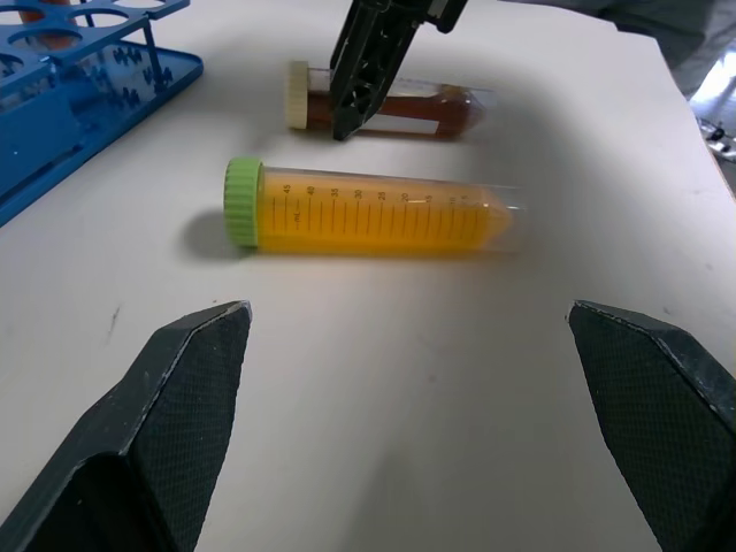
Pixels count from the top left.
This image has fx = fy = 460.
Please report the distance between the lens and the spot at <363, 179>. In mm, please. Number only.

184

Work out how far the spot at <363, 179> is from the spot at <108, 337>. In mm, please. Number only.

108

Relative to the camera, is the spot at <462, 231> farther off than the spot at <198, 53>?

No.

How far does the camera sit from the spot at <108, 337>, in mm? Number only.

147

Depth of the spot at <115, 353> from the viewer, in mm? Number only.

143

How far away from the viewer does the spot at <208, 411> sit, in mm? Number only.

76

Range to the spot at <649, 59>, in mm? Number only.

416

